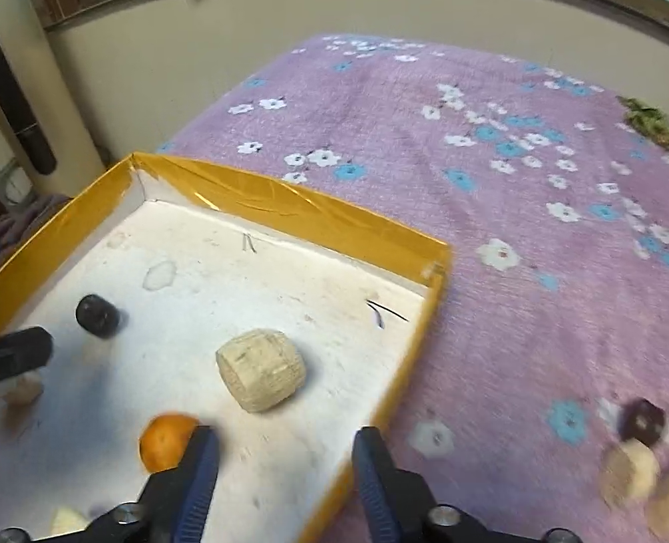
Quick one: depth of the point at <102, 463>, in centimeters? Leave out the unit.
15.6
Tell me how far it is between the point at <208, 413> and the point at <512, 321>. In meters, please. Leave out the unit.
0.163
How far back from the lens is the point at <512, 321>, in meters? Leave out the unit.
0.206
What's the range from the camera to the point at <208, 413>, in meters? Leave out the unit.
0.176
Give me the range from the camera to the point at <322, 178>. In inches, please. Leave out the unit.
11.8
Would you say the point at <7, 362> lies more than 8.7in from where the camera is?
No
